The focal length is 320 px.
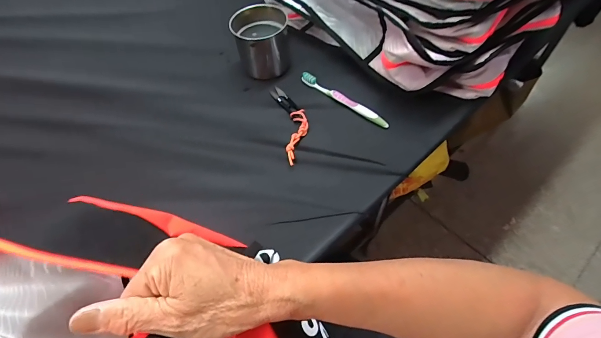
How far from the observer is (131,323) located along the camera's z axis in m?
0.197

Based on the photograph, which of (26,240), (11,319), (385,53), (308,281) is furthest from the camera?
(26,240)

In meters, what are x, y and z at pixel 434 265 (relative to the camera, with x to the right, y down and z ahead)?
(0.107, 0.077, 0.255)

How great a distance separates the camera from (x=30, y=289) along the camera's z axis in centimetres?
37.4

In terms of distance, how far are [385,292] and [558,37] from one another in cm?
148.4

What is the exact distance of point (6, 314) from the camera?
1.172 ft

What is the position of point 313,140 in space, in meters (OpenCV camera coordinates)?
(0.022, -0.050, 0.555)

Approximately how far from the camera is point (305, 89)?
58.8cm

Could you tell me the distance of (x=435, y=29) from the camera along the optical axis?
1.559 ft

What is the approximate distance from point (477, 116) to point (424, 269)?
3.294ft

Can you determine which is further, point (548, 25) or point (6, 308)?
point (548, 25)

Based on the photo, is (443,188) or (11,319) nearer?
(11,319)

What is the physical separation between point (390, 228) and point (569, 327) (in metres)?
1.014

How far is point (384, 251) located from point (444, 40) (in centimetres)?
87.6

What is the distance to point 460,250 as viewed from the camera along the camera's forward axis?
1.144 m

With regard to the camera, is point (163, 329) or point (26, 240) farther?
point (26, 240)

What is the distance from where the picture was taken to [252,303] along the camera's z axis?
0.698ft

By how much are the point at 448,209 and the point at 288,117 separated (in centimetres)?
97.0

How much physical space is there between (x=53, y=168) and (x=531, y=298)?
0.766m

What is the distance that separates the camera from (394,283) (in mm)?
240

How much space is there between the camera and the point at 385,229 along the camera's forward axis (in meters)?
1.206

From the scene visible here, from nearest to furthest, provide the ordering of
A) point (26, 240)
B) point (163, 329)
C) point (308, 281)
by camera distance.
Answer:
point (163, 329)
point (308, 281)
point (26, 240)

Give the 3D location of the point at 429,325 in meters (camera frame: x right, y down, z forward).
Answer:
(0.102, 0.123, 0.252)
